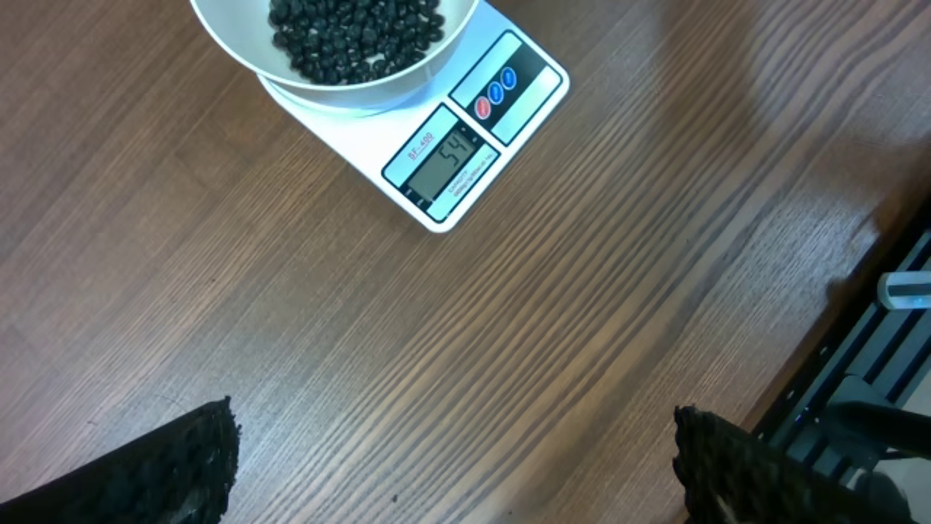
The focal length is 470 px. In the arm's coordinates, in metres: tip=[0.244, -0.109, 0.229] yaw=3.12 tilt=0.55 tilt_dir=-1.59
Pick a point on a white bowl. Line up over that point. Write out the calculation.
White bowl: pixel (253, 34)
Going straight down, the gripper lands at: (467, 344)
Gap right in the picture: about -0.131 m
Gap up in the picture: about 0.190 m
Picture right, in the arm's axes = (cos(yaw), sin(yaw)) = (cos(3.12), sin(3.12)) = (-1.000, 0.022)
Picture up, in the arm's axes = (-sin(yaw), cos(yaw)) = (-0.022, -1.000)
Move = gap right * picture right + gap up * picture up = -0.131 * (-1.000, 0.022) + 0.190 * (-0.022, -1.000) = (0.127, -0.193) m
Goal = tip + move = (0.244, -0.109) + (0.127, -0.193) = (0.371, -0.302) m
Length of the move = sqrt(0.127^2 + (-0.193)^2) = 0.231 m
Lined up already (within 0.02 m)? 0.231 >= 0.02, so no
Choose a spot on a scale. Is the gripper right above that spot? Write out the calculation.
Scale: pixel (431, 147)
Going straight down, the gripper lands at: (467, 344)
Gap right in the picture: about -0.026 m
Gap up in the picture: about 0.135 m
Picture right, in the arm's axes = (cos(yaw), sin(yaw)) = (cos(3.12), sin(3.12)) = (-1.000, 0.022)
Picture up, in the arm's axes = (-sin(yaw), cos(yaw)) = (-0.022, -1.000)
Move = gap right * picture right + gap up * picture up = -0.026 * (-1.000, 0.022) + 0.135 * (-0.022, -1.000) = (0.023, -0.136) m
Goal = tip + move = (0.244, -0.109) + (0.023, -0.136) = (0.267, -0.245) m
Length of the move = sqrt(0.023^2 + (-0.136)^2) = 0.138 m
Lined up (within 0.02 m)? 0.138 >= 0.02, so no
